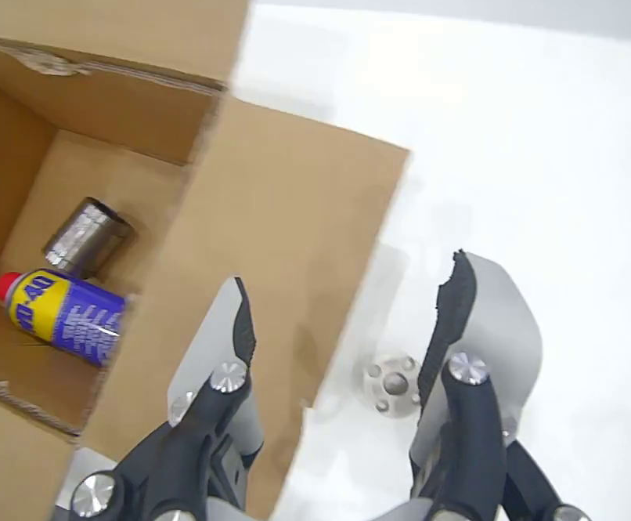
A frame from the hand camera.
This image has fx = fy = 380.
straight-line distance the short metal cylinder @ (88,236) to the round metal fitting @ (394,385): 32 centimetres
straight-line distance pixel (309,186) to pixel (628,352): 33 centimetres
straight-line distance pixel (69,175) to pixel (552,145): 53 centimetres
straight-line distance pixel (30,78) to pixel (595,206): 52 centimetres
